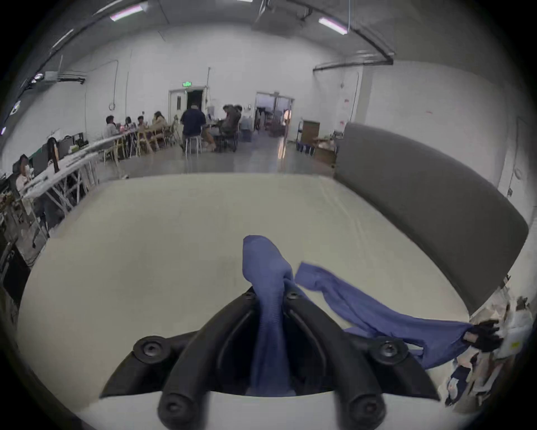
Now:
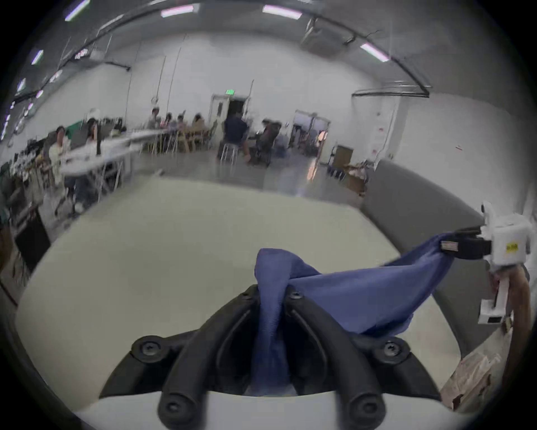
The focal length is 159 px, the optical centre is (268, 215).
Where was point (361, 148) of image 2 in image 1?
[328, 121]
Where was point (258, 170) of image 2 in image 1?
[226, 157]
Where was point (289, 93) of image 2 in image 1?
[247, 76]
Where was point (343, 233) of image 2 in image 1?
[317, 201]
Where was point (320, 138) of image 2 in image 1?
[285, 117]
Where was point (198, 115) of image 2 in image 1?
[157, 113]
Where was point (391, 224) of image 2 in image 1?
[368, 186]
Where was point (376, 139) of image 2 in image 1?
[342, 111]
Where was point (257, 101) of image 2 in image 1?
[215, 89]
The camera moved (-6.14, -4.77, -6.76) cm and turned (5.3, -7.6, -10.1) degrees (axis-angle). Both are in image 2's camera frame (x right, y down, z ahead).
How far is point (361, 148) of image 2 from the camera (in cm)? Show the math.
Match in image 1: (328, 121)
Lens distortion: too large to triangulate
Depth: about 675.1 cm
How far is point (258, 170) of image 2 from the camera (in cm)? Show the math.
Match in image 1: (226, 157)
Lens distortion: small
Corrected for the turn = (226, 157) rotated by (-5.3, 7.6, 10.1) degrees = (258, 170)
Disparity in x = 258 - 258 = 0 px, too small to triangulate
Depth: about 372.5 cm
